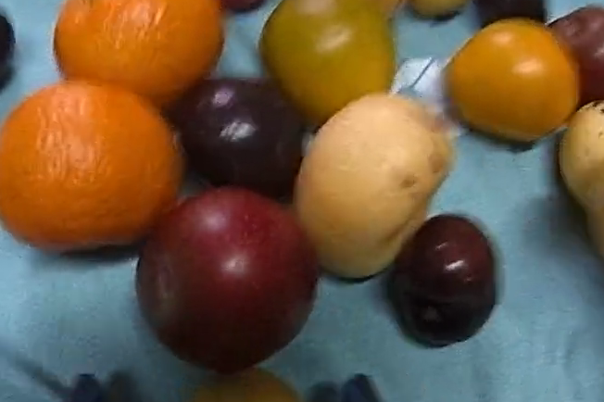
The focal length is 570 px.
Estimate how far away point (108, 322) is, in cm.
13.6
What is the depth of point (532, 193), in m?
0.16
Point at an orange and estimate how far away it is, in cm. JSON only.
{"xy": [83, 160], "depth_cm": 11.2}
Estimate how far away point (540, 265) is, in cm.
15.1
